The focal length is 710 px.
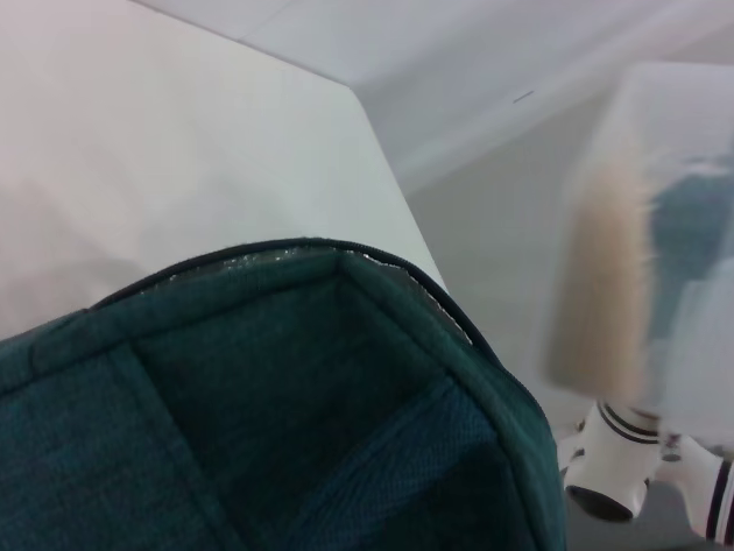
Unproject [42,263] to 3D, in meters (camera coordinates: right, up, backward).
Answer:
(-0.163, 0.006, -0.358)

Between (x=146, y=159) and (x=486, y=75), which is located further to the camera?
(x=486, y=75)

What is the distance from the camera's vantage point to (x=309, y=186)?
2.169 ft

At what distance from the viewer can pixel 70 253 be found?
376 mm

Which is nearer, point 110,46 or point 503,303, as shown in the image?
point 110,46

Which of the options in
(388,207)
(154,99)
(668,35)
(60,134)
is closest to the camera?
(60,134)

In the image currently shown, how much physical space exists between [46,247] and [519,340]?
1427 mm

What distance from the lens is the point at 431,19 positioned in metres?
0.775

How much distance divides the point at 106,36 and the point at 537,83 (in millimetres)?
871

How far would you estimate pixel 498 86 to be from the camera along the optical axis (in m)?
1.129

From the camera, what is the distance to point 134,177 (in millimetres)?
449

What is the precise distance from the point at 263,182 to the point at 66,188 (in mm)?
214

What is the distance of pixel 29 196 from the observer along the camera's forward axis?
0.370m

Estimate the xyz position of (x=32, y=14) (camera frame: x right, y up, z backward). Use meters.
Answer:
(-0.201, 0.157, -0.430)

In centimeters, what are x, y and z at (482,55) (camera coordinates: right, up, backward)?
(15.4, 29.3, -95.2)

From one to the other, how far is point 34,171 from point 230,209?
0.168 meters

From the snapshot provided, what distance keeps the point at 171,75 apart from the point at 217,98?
5.1cm

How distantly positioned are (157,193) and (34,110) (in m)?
0.090

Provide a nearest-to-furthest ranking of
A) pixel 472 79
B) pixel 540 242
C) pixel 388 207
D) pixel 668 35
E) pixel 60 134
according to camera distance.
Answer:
pixel 60 134 → pixel 388 207 → pixel 472 79 → pixel 668 35 → pixel 540 242

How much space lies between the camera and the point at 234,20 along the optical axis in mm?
612

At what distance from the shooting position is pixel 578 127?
1.526m

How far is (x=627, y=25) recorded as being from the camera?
3.614ft
